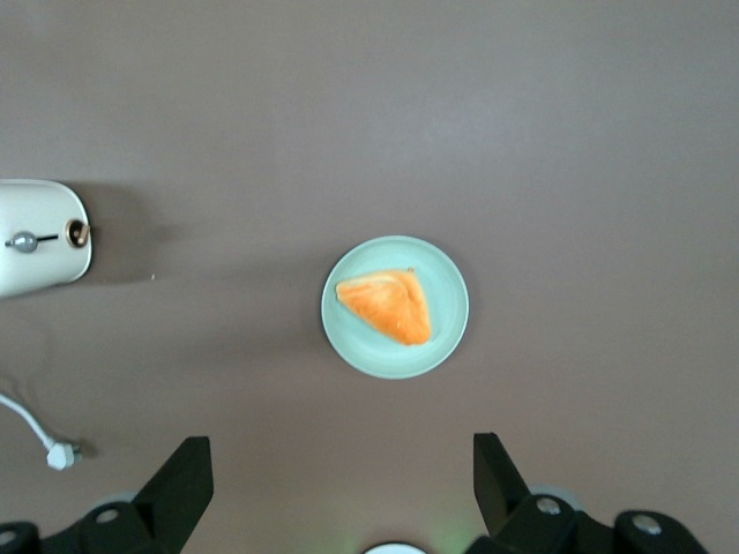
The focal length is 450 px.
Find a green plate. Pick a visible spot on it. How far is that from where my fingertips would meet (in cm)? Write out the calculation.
Where the fingertips would meet: pixel (346, 430), depth ≈ 15.5 cm
Green plate: pixel (367, 351), depth ≈ 63.2 cm
Forward = object depth − fingertip depth = 63.2 − 15.5 = 47.7 cm
Right of the fingertips ≈ 0.0 cm
Down from the fingertips ≈ 5.1 cm
Total distance = √(forward² + right² + down²) = √(47.7² + 0.0² + 5.1²) = 48.0 cm
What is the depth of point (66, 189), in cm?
58.5
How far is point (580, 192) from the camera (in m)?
0.596
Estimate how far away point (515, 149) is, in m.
0.586
